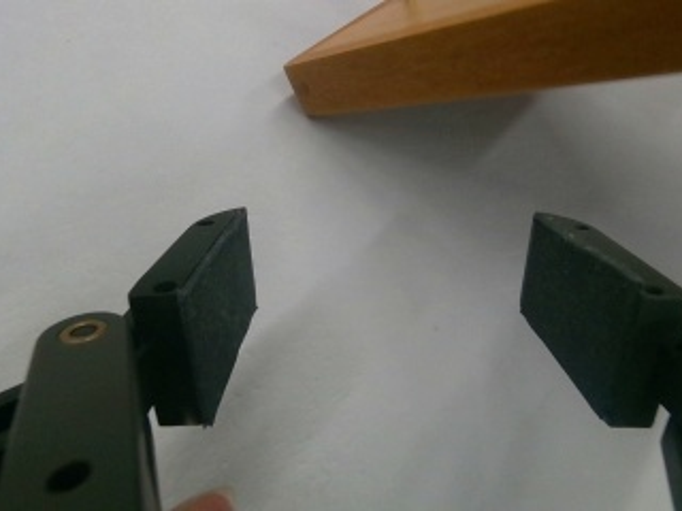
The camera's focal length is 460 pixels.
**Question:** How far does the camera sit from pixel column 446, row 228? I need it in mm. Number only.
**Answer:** 160

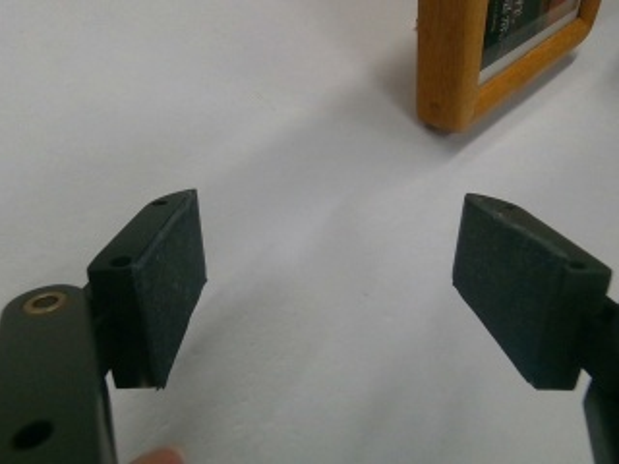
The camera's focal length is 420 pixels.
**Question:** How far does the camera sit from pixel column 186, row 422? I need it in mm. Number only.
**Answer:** 110

